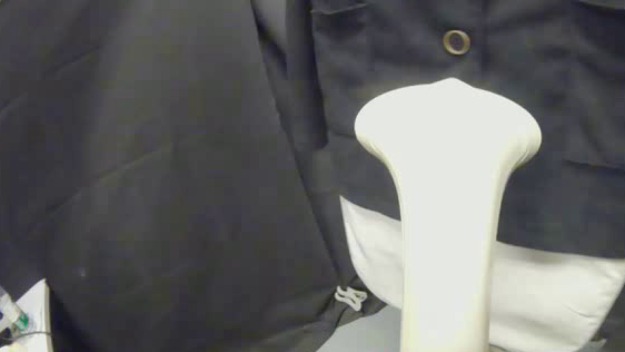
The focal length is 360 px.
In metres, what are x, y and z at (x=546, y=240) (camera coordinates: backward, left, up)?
(-0.203, -0.158, -0.049)

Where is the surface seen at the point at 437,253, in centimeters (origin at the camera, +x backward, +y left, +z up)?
(-12.0, -4.4, -3.2)

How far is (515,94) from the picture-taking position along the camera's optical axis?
0.648ft

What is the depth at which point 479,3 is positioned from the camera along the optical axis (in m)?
0.192

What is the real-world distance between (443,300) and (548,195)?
0.145 meters

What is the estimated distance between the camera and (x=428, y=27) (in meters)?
0.226

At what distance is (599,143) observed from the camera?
0.542 ft

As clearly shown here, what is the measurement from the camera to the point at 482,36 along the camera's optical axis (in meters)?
0.201

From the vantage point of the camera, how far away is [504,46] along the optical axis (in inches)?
7.58

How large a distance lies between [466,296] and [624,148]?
155 millimetres

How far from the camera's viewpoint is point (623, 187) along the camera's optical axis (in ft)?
0.527

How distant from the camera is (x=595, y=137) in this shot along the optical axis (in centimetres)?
16.6

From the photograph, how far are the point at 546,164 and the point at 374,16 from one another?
0.597 ft

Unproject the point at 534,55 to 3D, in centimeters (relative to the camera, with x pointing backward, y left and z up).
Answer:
(-18.1, -12.8, 9.3)

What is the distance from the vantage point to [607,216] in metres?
0.170

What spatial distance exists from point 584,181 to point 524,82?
3.31 inches
